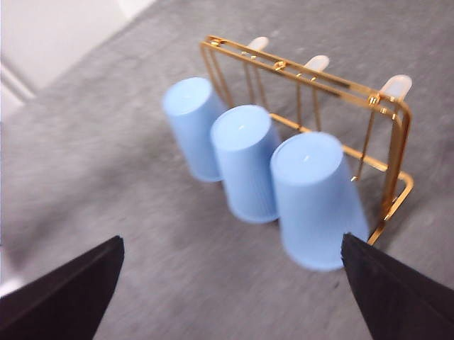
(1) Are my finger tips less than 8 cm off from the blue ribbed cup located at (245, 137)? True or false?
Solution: False.
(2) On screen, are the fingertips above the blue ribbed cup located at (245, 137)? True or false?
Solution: False.
